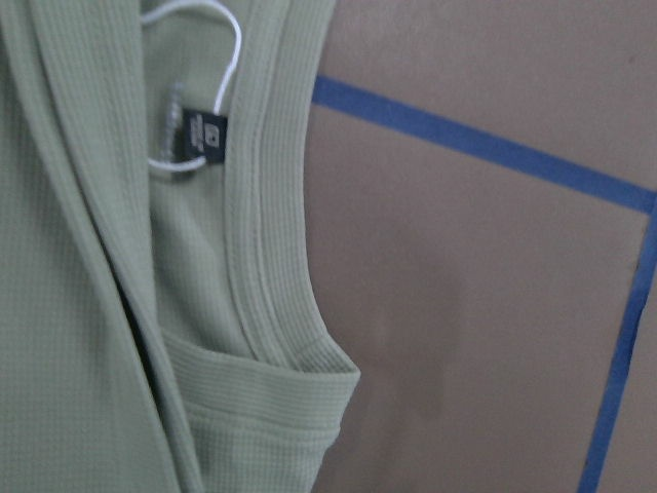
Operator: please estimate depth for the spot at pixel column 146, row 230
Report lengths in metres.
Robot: 0.154 m
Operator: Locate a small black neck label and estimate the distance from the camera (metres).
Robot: column 207, row 139, 0.156 m
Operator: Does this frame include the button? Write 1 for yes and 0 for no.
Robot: 0
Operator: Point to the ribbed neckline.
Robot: column 265, row 205
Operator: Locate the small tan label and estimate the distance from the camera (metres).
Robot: Not visible
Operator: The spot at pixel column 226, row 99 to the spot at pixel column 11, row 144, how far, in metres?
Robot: 0.066 m
